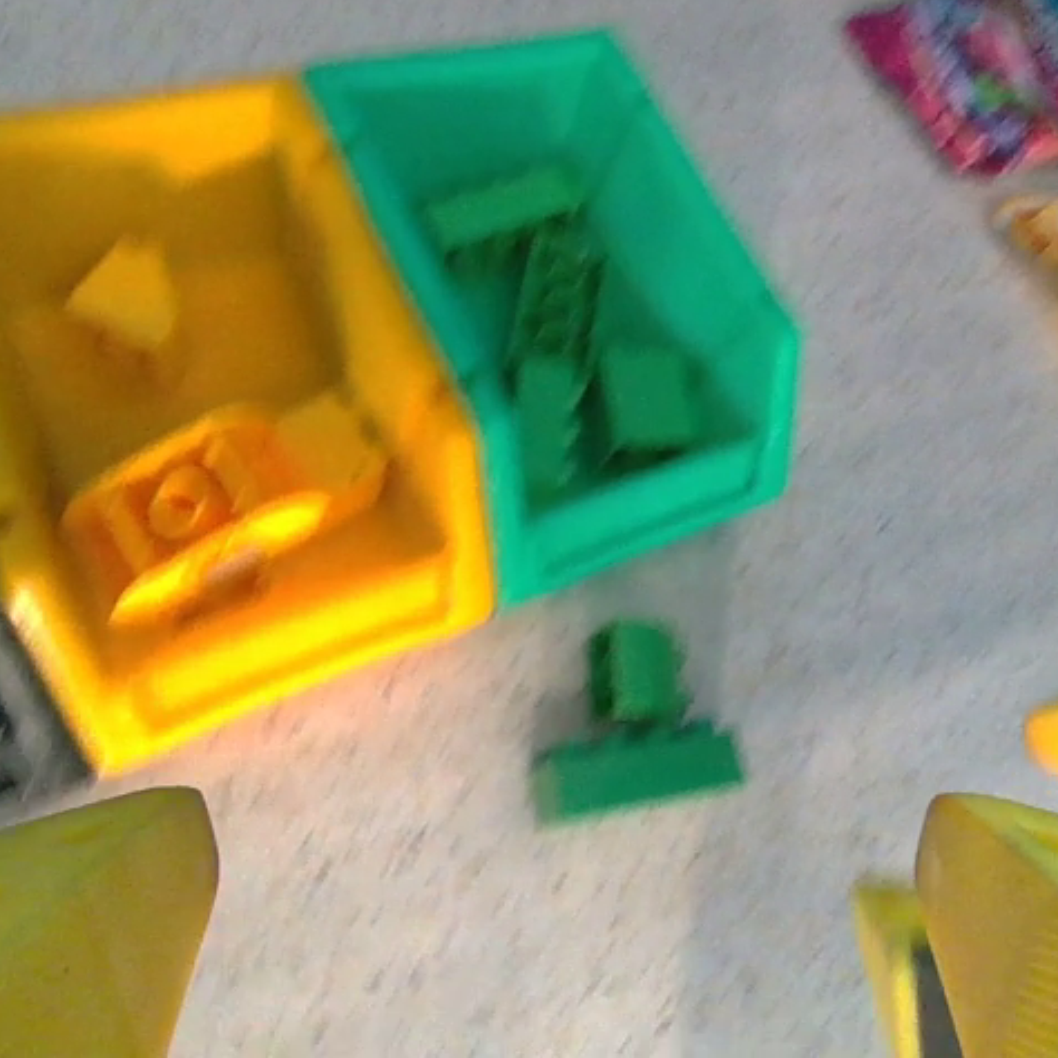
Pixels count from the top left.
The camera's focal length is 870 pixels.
Tapping the yellow bin @ (210,431) on its right edge sends it which way, toward the centre or away from the centre of the image?
away from the centre

Should the operator aim the camera further right or left to push the yellow bin @ (210,431) out of the frame sooner?
right

With a close-up lens at one fixed working distance, which of the yellow bin @ (210,431) or the green lego @ (637,766) would take less scanning to image completely?
the green lego

If an opening were sized for the green lego @ (637,766) but the yellow bin @ (210,431) needed to pass through, would it be too wide or too narrow?
too narrow

